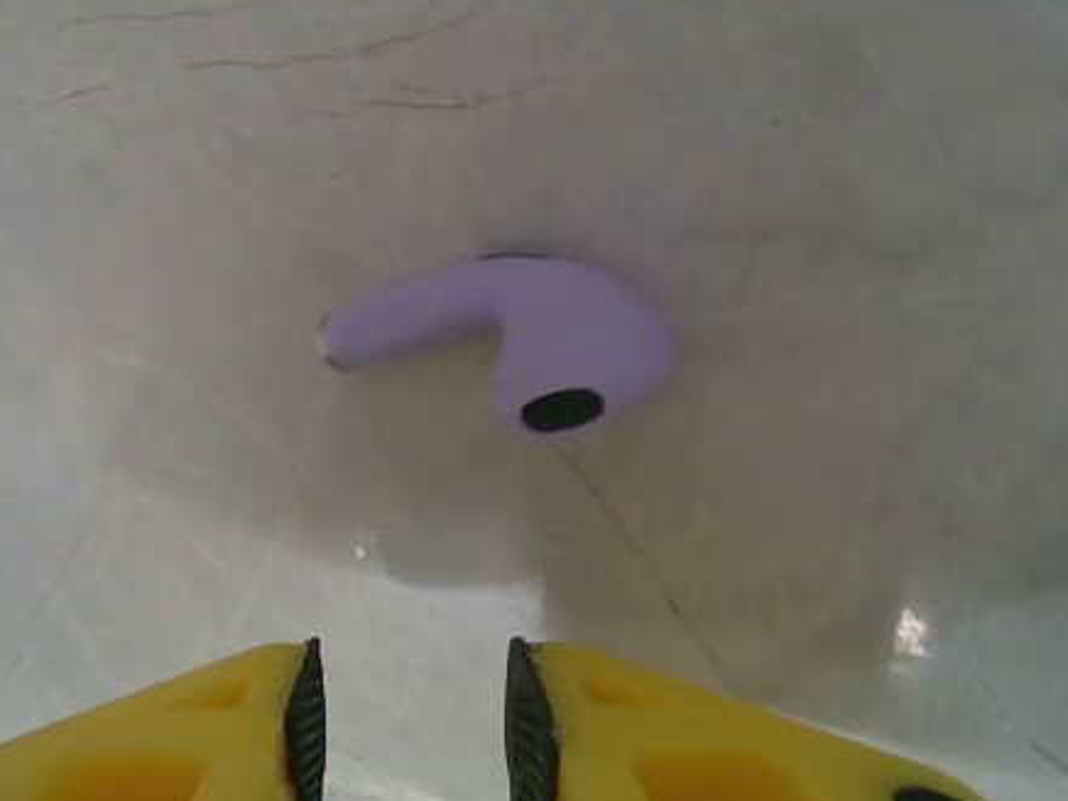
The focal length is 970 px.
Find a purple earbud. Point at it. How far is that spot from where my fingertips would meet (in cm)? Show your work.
Where the fingertips would meet: at (412, 692), depth ≈ 9.3 cm
Purple earbud: at (515, 336), depth ≈ 8.9 cm
Forward = object depth - fingertip depth = 8.9 - 9.3 = -0.4 cm
Right of the fingertips ≈ 0.9 cm
Down from the fingertips ≈ -3.4 cm
Distance = √(forward² + right² + down²) = √((-0.4)² + 0.9² + (-3.4)²) = 3.5 cm
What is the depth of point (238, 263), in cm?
9.8
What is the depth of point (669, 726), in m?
0.071
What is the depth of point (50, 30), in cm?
9.7
